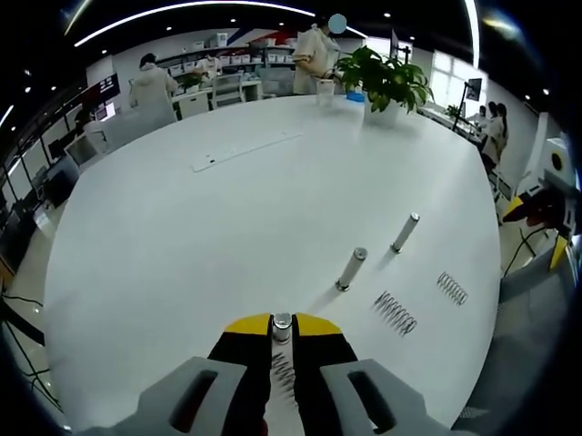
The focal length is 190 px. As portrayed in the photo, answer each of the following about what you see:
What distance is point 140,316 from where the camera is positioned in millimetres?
150

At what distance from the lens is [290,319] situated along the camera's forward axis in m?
0.108

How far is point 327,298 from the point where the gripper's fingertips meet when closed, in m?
0.075

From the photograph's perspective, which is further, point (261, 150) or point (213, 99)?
point (213, 99)

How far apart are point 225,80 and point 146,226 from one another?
2.871 metres

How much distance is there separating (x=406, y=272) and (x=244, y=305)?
0.187 metres

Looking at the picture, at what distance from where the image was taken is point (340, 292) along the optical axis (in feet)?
0.598

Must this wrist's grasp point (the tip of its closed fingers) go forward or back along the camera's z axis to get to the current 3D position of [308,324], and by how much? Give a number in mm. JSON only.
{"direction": "back", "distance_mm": 23}

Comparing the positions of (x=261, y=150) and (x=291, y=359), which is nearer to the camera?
(x=291, y=359)

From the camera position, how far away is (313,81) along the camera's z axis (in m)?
1.147

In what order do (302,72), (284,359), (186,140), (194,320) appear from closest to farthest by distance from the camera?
(284,359), (194,320), (186,140), (302,72)

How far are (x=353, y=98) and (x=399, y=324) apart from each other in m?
1.409

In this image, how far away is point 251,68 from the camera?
3.679 meters

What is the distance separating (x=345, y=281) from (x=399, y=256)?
0.314 feet

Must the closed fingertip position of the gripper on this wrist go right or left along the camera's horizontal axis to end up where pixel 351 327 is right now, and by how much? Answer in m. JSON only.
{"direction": "right", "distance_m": 0.058}

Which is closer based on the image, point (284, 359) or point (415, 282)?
point (284, 359)

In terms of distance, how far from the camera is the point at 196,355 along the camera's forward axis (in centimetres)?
13.3

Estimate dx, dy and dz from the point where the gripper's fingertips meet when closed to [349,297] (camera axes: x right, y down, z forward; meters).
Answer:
(0.061, 0.013, 0.063)

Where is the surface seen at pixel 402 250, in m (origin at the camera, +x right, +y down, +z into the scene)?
(0.152, 0.031, 0.217)

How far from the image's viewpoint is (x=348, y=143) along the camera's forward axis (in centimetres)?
45.2

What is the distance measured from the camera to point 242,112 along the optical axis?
697mm

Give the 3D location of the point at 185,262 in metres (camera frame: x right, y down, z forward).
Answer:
(-0.119, 0.042, 0.204)

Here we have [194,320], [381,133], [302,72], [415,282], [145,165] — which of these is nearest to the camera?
[194,320]

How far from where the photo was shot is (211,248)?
0.219 meters

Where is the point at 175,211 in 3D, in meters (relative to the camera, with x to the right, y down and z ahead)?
(-0.175, -0.024, 0.266)

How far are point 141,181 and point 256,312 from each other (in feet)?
1.298

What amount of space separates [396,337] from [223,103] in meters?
3.058
